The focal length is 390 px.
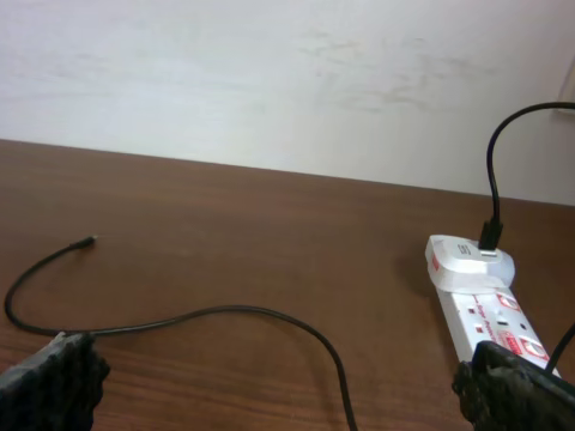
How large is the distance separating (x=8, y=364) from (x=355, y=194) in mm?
452

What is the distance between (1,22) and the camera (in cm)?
56.1

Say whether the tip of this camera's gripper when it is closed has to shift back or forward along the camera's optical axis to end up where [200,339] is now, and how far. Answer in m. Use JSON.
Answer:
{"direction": "forward", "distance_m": 0.221}

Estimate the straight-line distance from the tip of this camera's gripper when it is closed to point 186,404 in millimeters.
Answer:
207

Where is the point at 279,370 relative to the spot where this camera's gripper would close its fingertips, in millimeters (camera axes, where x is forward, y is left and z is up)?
(202, 5, -84)

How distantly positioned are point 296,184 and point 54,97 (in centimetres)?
40.8

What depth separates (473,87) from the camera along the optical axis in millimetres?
543

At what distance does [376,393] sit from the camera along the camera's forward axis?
28.7 centimetres

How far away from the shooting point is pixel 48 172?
55.5 cm

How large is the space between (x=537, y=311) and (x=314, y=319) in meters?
0.227

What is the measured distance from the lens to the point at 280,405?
0.272 metres

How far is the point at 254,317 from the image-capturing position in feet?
1.125

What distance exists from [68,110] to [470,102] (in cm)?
61.5

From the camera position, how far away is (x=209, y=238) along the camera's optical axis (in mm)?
446

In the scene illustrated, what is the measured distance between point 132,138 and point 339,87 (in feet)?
1.116

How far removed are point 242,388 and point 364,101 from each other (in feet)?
1.425

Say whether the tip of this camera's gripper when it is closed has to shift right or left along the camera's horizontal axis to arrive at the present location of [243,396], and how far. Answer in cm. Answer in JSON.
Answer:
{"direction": "left", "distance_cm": 3.1}

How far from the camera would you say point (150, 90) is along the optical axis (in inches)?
23.20

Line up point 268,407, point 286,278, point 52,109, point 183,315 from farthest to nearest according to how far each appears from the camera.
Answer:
1. point 52,109
2. point 286,278
3. point 183,315
4. point 268,407

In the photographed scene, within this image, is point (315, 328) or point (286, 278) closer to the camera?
point (315, 328)

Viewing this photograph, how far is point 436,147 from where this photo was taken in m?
0.591

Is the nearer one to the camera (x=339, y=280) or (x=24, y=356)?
(x=24, y=356)

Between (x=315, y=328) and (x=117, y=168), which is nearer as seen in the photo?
(x=315, y=328)

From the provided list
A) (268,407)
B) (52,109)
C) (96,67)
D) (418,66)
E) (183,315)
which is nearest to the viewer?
(268,407)

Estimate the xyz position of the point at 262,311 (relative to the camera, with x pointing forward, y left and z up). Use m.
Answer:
(0.348, 0.022, -0.086)

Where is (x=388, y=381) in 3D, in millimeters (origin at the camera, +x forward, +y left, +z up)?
(297, -78, -127)

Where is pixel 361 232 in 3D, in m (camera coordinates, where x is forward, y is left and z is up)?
(0.487, -0.092, -0.022)
